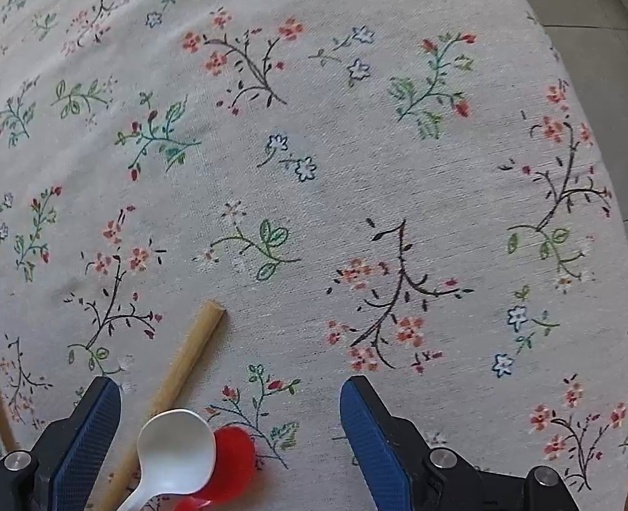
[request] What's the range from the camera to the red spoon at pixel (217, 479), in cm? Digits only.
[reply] 13.0
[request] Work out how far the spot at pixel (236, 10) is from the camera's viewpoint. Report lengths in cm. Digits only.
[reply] 14.8
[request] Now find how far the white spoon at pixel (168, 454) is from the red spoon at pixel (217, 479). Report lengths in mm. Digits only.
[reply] 23
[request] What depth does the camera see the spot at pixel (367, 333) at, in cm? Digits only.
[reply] 13.9
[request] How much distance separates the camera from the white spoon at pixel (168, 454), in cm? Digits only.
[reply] 12.6
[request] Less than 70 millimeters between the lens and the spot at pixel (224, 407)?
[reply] nope
